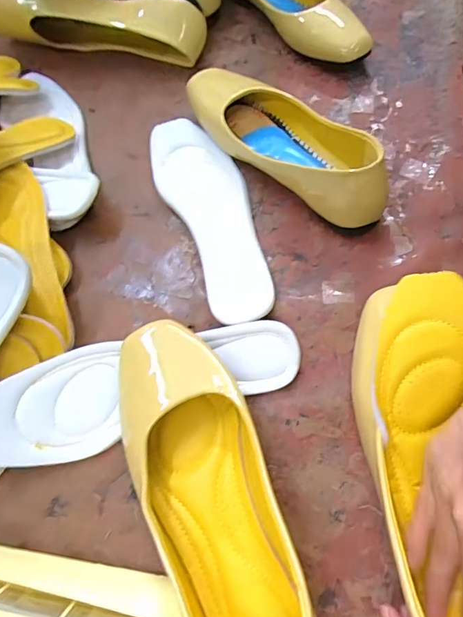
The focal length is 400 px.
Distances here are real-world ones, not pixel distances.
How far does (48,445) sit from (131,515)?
0.079m

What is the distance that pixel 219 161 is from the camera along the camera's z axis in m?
0.409

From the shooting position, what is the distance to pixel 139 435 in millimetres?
286

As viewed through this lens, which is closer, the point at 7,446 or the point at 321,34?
the point at 7,446

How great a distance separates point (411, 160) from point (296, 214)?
0.417 feet

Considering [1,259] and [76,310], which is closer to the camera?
[1,259]

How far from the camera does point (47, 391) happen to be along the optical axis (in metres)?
0.329

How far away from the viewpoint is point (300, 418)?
0.295 metres

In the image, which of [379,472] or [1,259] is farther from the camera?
[1,259]

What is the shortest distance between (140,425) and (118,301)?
0.122 m

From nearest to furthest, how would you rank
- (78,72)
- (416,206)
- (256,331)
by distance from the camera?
1. (256,331)
2. (416,206)
3. (78,72)

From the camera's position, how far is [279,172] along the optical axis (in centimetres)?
34.5

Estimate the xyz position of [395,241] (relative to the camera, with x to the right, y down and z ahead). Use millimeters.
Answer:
(148, -59, 338)

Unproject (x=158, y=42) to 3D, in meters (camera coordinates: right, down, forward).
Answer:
(-0.072, -0.289, 0.460)

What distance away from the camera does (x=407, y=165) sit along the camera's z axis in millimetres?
367

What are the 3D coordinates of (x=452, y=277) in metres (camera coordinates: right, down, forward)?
(0.145, -0.020, 0.240)

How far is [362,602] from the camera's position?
0.240m

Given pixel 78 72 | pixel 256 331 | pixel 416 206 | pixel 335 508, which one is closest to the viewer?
pixel 335 508

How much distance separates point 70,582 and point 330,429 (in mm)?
186

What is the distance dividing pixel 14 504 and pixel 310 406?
0.219 meters

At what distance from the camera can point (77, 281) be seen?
0.386m

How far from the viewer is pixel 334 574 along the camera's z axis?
250mm

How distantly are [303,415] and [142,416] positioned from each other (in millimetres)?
113
